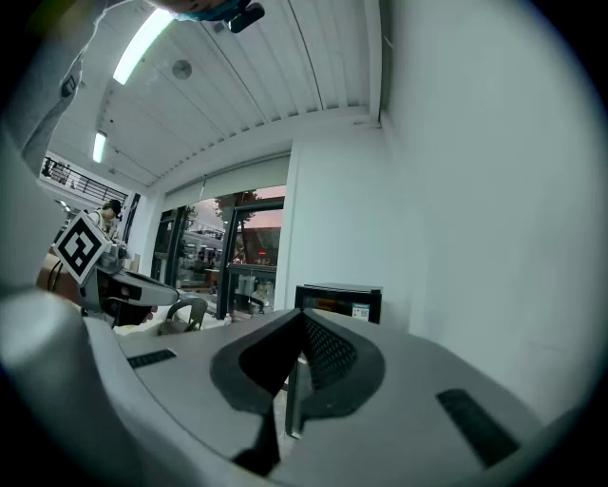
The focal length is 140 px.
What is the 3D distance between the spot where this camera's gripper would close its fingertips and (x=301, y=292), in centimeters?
56.5

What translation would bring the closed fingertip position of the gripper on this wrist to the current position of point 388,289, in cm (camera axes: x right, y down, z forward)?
(57.5, 28.3, 77.0)

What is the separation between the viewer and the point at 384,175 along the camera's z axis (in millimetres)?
1043

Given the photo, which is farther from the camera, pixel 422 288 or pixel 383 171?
pixel 383 171

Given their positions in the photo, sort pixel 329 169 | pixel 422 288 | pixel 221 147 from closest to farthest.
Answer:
pixel 422 288
pixel 329 169
pixel 221 147

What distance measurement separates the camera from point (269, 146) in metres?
1.56

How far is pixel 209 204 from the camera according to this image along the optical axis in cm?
201.7

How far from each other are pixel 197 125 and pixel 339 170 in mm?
2115

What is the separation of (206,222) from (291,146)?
1.66 meters

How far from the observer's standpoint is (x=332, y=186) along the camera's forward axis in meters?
1.16

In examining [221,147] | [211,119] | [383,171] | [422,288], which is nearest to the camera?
[422,288]

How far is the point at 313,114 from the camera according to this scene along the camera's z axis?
1326 mm

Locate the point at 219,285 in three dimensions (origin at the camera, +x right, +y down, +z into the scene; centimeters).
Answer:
(-103.9, 55.2, 155.8)

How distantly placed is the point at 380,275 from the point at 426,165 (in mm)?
755

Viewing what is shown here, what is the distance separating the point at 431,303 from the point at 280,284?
3.384 feet

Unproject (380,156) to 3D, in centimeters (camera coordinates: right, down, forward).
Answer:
(67.0, -74.8, 108.5)

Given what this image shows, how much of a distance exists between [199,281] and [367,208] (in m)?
2.35

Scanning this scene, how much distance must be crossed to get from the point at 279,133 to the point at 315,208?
1112mm

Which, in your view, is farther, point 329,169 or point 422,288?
point 329,169

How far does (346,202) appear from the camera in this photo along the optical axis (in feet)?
3.60

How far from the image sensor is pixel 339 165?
1.18 m

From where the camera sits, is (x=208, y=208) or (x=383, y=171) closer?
(x=383, y=171)

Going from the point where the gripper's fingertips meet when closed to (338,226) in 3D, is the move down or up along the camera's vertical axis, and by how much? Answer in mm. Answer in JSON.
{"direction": "up", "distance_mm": 158}

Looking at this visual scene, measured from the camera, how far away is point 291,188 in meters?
1.28

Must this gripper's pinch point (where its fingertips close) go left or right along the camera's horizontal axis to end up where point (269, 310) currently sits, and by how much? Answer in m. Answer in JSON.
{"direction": "left", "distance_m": 0.379}

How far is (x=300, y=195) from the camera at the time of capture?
4.058 ft

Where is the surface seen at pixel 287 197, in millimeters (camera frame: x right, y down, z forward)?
(-163, -395, 1274)
